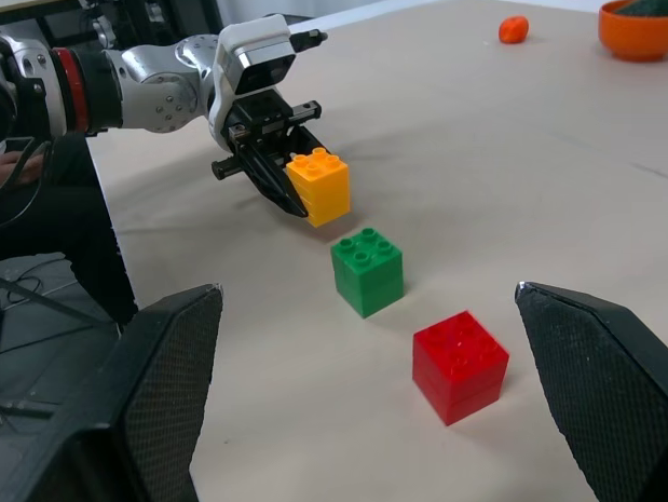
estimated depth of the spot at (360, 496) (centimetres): 17
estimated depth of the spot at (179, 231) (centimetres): 34
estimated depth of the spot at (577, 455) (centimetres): 8
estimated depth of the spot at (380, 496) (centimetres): 17
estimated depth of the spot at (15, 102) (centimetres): 27
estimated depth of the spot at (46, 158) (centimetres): 32
